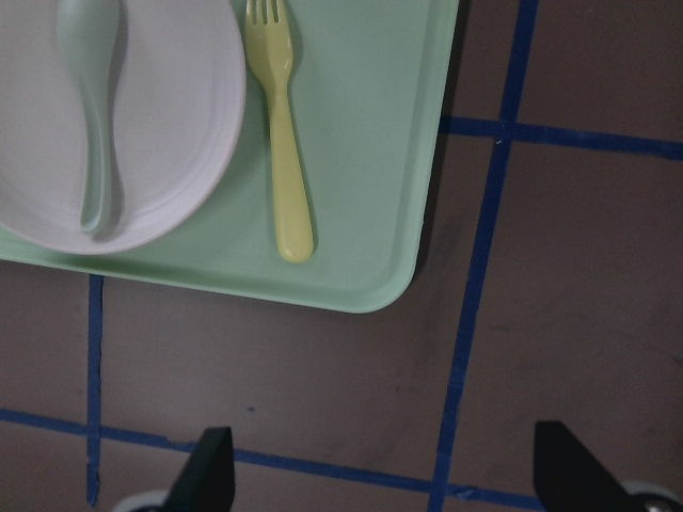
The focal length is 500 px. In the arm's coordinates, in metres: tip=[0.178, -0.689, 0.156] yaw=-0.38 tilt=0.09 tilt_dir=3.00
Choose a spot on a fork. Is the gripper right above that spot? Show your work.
Fork: pixel (267, 26)
Going straight down, the gripper lands at: (387, 318)
Gap right in the image ≈ -0.065 m
Gap up in the image ≈ 0.173 m
Image right, in the arm's axes = (cos(yaw), sin(yaw)) = (cos(-0.38), sin(-0.38)) = (0.929, -0.371)
Image up, in the arm's axes = (-sin(yaw), cos(yaw)) = (0.371, 0.929)
Move = gap right × image right + gap up × image up = -0.065 × (0.929, -0.371) + 0.173 × (0.371, 0.929) = (0.004, 0.185) m
New position = tip + move = (0.178, -0.689) + (0.004, 0.185) = (0.182, -0.504) m
Distance to move = √(0.004² + 0.185²) = 0.185 m
Lined up (within 0.02 m)? 0.185 ≥ 0.02, so no
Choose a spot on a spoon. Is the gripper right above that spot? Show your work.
Spoon: pixel (86, 21)
Going straight down, the gripper lands at: (387, 318)
Gap right in the image ≈ -0.163 m
Gap up in the image ≈ 0.175 m
Image right, in the arm's axes = (cos(yaw), sin(yaw)) = (cos(-0.38), sin(-0.38)) = (0.929, -0.371)
Image up, in the arm's axes = (-sin(yaw), cos(yaw)) = (0.371, 0.929)
Move = gap right × image right + gap up × image up = -0.163 × (0.929, -0.371) + 0.175 × (0.371, 0.929) = (-0.087, 0.223) m
New position = tip + move = (0.178, -0.689) + (-0.087, 0.223) = (0.091, -0.466) m
Distance to move = √((-0.087)² + 0.223²) = 0.239 m
Lined up (within 0.02 m)? 0.239 ≥ 0.02, so no
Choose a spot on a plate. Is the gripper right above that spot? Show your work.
Plate: pixel (178, 80)
Going straight down, the gripper lands at: (387, 318)
Gap right in the image ≈ -0.120 m
Gap up in the image ≈ 0.146 m
Image right, in the arm's axes = (cos(yaw), sin(yaw)) = (cos(-0.38), sin(-0.38)) = (0.929, -0.371)
Image up, in the arm's axes = (-sin(yaw), cos(yaw)) = (0.371, 0.929)
Move = gap right × image right + gap up × image up = -0.120 × (0.929, -0.371) + 0.146 × (0.371, 0.929) = (-0.057, 0.180) m
New position = tip + move = (0.178, -0.689) + (-0.057, 0.180) = (0.121, -0.509) m
Distance to move = √((-0.057)² + 0.180²) = 0.189 m
Lined up (within 0.02 m)? 0.189 ≥ 0.02, so no
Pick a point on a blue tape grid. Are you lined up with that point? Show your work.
Blue tape grid: pixel (506, 130)
Going straight down, the gripper lands at: (387, 318)
Gap right in the image ≈ 0.068 m
Gap up in the image ≈ 0.112 m
Image right, in the arm's axes = (cos(yaw), sin(yaw)) = (cos(-0.38), sin(-0.38)) = (0.929, -0.371)
Image up, in the arm's axes = (-sin(yaw), cos(yaw)) = (0.371, 0.929)
Move = gap right × image right + gap up × image up = 0.068 × (0.929, -0.371) + 0.112 × (0.371, 0.929) = (0.105, 0.079) m
New position = tip + move = (0.178, -0.689) + (0.105, 0.079) = (0.283, -0.610) m
Distance to move = √(0.105² + 0.079²) = 0.131 m
Lined up (within 0.02 m)? 0.131 ≥ 0.02, so no
